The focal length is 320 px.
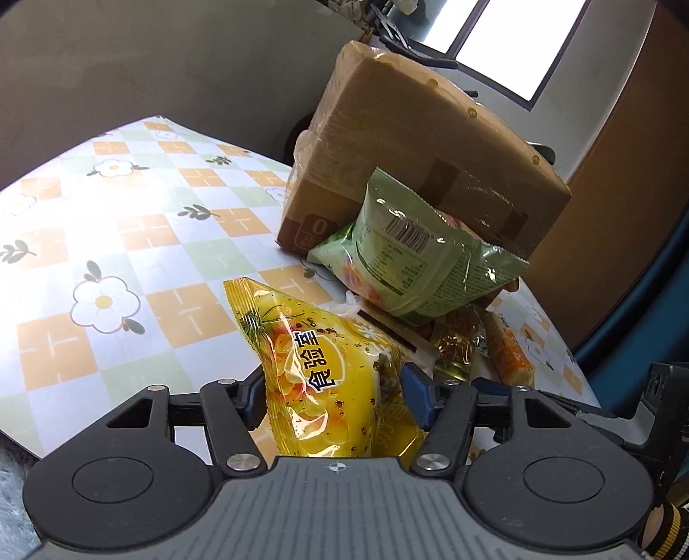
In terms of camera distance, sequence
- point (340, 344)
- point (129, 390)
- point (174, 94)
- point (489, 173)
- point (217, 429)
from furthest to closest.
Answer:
point (174, 94) → point (489, 173) → point (129, 390) → point (340, 344) → point (217, 429)

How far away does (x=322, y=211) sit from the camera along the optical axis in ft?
1.035

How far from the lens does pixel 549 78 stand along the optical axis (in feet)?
3.384

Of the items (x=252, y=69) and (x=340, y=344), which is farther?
(x=252, y=69)

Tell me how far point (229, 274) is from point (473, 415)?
25.0 centimetres

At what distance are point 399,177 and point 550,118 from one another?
1.328 metres

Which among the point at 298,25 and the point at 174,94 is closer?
the point at 174,94

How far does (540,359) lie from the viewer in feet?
1.546

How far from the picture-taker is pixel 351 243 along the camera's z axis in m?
0.286

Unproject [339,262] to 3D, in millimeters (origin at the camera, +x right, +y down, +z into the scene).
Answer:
(-3, -24, 303)

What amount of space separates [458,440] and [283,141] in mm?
1735

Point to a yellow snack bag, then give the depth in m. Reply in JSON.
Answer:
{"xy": [327, 366], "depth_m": 0.121}

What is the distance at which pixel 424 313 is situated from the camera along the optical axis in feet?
0.873

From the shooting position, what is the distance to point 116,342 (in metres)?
0.174

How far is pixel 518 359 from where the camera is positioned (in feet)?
1.034

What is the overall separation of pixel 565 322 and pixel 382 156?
791mm

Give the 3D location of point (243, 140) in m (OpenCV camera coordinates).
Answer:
(-0.470, -0.701, 1.361)

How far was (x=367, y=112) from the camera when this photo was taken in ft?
0.820
